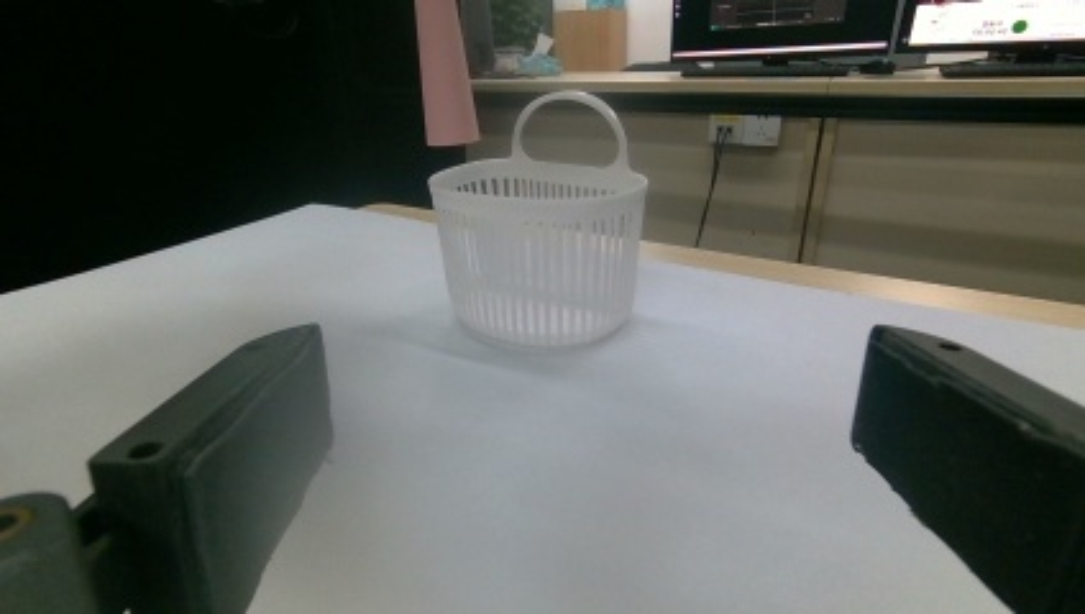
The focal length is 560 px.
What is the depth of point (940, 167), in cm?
123.4
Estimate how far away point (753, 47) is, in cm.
163.9
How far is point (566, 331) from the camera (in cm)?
33.4
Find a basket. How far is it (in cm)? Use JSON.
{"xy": [541, 221], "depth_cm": 30.1}
